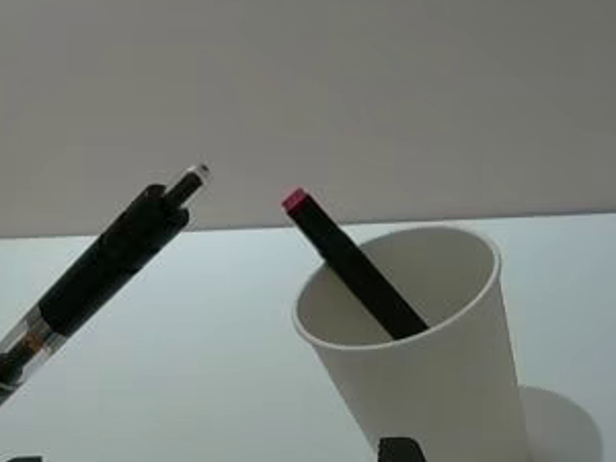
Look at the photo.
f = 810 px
Q: Which is nearer to the camera, would you say: the point at column 222, row 23 or the point at column 499, row 432?
A: point at column 499, row 432
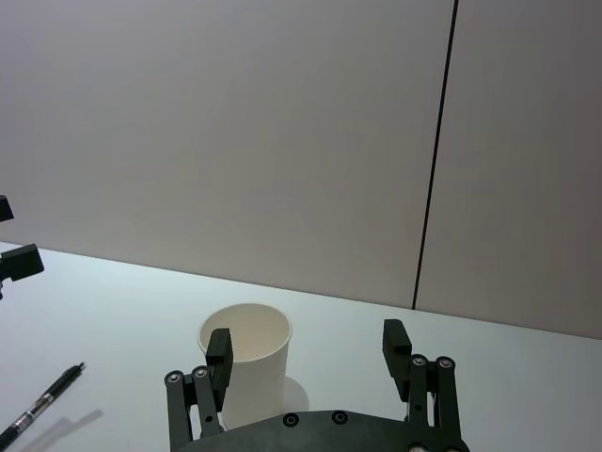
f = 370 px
Q: Which is nearer to the camera, would you say: the point at column 28, row 33 or the point at column 447, row 176?
A: point at column 447, row 176
